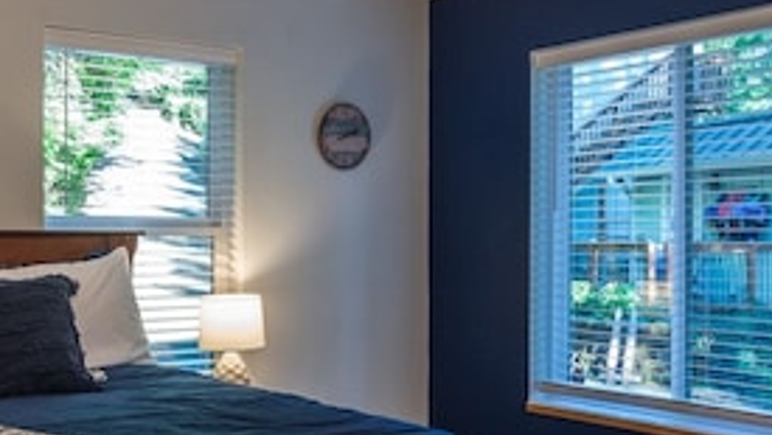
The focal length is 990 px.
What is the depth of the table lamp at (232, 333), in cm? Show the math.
Opposite edges: (234, 292), (234, 383)
Real span ≈ 34.8 cm
Span in the image = 383 - 292 = 91 px
Depth = focal length · real span / span in the image = 990 · 34.8 / 91 = 378.6 cm
